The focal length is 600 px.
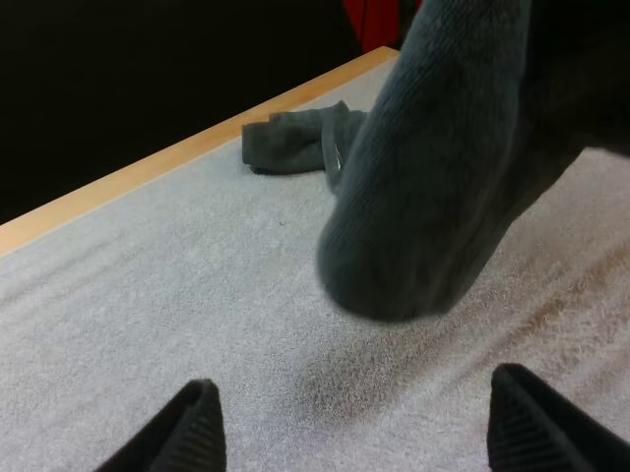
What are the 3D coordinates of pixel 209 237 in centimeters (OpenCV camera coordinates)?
(-12.0, -0.9, 59.8)

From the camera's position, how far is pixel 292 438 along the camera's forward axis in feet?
1.417

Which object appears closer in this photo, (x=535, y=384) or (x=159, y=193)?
(x=535, y=384)

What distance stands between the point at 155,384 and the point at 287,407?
11.0cm

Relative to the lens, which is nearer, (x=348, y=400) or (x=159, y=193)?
(x=348, y=400)

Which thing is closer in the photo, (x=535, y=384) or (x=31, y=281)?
(x=535, y=384)

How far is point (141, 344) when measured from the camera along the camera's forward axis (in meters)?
0.507

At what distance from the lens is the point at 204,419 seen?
9.7 cm

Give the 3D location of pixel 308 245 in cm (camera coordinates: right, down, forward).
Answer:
(-2.0, -0.1, 57.9)

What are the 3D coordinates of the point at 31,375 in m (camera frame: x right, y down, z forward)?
(-0.242, 0.105, 0.492)

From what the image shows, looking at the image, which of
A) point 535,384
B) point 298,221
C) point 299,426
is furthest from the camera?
point 298,221

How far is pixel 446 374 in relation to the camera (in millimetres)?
459

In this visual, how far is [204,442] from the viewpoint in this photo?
0.096 metres

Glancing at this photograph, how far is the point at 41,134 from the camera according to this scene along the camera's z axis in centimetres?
86.8

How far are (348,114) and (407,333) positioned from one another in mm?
297

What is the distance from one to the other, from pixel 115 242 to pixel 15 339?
0.425ft

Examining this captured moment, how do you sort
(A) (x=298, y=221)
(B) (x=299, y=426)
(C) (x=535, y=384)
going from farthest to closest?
(A) (x=298, y=221)
(B) (x=299, y=426)
(C) (x=535, y=384)

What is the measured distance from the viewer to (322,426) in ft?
1.433

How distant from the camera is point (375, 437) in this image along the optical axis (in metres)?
0.427

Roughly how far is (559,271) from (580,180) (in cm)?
14.0

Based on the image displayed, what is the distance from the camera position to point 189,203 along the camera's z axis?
640 millimetres

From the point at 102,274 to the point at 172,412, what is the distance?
1.688ft

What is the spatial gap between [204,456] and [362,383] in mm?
375
